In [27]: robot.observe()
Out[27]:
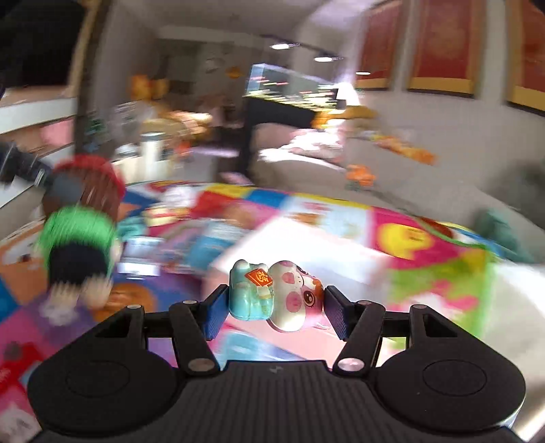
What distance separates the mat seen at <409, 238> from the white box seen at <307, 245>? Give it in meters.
0.26 meters
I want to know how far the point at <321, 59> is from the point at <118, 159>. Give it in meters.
2.58 meters
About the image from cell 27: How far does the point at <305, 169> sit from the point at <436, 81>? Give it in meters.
1.11 meters
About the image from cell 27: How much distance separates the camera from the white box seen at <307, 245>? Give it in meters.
0.41 meters
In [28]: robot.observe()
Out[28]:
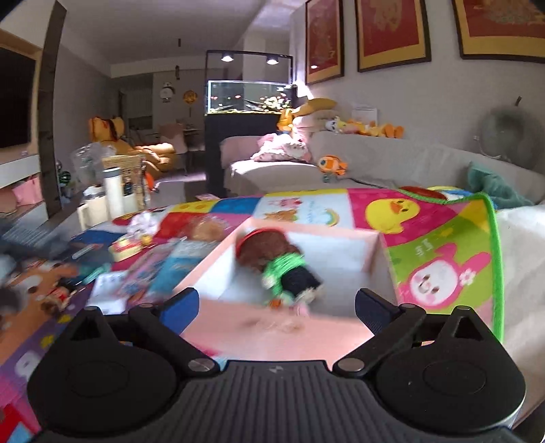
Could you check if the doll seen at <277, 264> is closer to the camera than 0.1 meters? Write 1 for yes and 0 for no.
0
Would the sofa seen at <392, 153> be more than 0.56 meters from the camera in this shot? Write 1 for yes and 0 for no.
1
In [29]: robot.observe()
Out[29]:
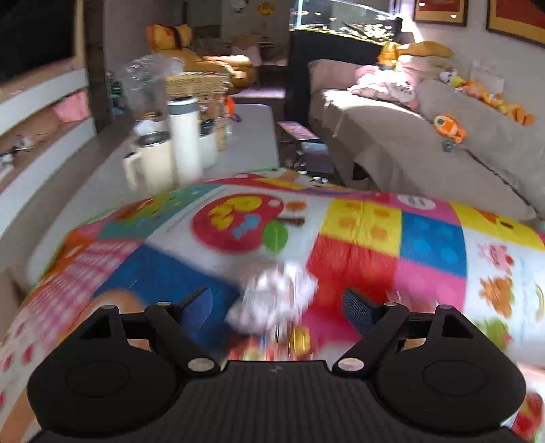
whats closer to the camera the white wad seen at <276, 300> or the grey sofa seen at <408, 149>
The white wad
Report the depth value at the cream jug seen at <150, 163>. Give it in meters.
0.50 meters
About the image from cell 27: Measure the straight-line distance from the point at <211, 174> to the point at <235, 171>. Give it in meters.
1.30 meters
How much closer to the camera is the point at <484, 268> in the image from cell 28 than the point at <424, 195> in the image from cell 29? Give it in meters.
0.40 meters
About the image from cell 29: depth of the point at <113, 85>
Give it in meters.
2.05 meters
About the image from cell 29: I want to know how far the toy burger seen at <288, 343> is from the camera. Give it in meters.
0.19 meters
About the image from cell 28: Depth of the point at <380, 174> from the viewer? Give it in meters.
1.26 meters
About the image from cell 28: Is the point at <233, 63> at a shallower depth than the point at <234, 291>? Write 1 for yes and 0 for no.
0
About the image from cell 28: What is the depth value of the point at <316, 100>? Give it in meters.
1.87 meters
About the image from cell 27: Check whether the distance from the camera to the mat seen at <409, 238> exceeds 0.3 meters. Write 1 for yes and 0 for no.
1
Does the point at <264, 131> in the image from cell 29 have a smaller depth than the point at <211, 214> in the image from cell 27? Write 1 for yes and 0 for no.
0
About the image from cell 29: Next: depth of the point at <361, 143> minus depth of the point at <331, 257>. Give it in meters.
0.74 meters
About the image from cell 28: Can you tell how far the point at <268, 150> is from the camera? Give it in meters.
2.00 meters
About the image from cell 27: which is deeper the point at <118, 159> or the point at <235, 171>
The point at <235, 171>
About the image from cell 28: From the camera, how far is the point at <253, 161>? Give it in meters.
1.97 meters
